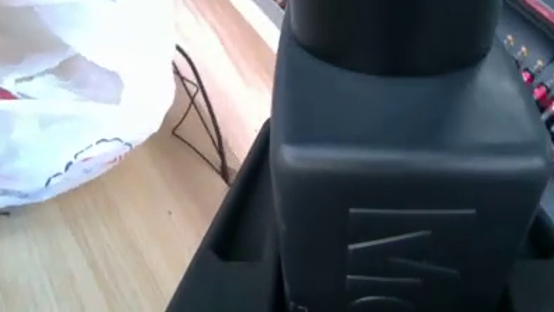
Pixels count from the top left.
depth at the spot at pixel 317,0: 6 centimetres.
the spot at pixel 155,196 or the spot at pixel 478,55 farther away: The spot at pixel 155,196.
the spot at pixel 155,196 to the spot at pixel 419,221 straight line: 36 centimetres.
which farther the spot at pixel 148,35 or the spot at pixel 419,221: The spot at pixel 148,35.
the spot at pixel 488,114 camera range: 6 centimetres.
